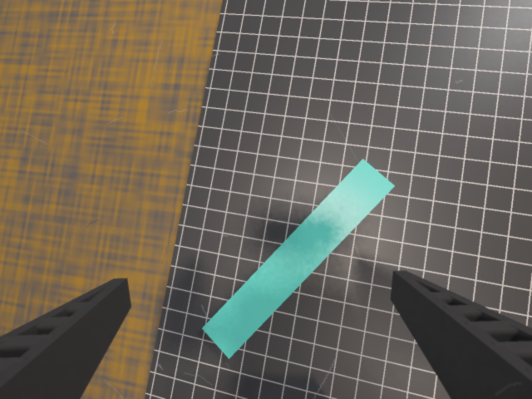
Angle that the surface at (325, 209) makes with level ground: 0 deg
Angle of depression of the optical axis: 79 deg
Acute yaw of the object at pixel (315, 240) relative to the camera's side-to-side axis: 46 deg
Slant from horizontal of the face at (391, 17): 0 deg
